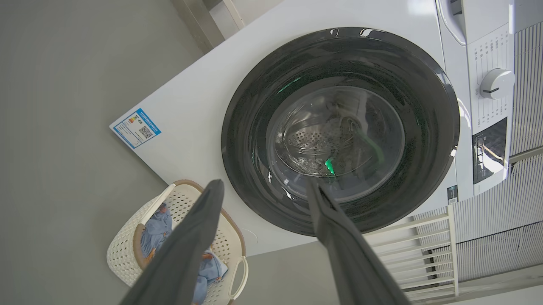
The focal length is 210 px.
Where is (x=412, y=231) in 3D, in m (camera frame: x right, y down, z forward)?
(1.191, 0.704, 1.730)

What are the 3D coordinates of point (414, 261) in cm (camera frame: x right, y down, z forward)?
(134.3, 106.2, 192.1)

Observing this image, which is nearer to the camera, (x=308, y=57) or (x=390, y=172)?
(x=308, y=57)

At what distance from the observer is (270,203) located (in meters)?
0.502

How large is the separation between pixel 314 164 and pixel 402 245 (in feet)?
6.145

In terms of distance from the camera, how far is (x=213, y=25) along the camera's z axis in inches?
39.84

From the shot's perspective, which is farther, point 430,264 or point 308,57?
point 430,264

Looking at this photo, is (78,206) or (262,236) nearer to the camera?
(78,206)

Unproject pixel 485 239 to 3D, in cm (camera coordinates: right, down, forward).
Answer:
(203.8, 87.1, 188.3)

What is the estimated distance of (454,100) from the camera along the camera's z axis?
0.343m

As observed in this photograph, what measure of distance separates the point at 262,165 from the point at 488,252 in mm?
2857

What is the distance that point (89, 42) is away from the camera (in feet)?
1.690

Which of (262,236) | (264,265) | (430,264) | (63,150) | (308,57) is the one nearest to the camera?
(308,57)

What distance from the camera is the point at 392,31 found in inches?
12.54

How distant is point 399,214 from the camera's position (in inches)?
18.48

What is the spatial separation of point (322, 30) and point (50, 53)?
0.564 meters

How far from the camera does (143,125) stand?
0.453 meters

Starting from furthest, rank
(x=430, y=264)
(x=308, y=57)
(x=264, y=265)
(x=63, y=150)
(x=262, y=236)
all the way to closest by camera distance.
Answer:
(x=430, y=264), (x=264, y=265), (x=262, y=236), (x=63, y=150), (x=308, y=57)

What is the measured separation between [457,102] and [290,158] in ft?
1.136

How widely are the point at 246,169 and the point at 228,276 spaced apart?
27.8 cm

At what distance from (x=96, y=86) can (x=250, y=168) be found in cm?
42.9

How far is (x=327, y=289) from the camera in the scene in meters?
1.324

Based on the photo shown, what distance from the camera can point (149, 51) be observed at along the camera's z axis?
703 mm
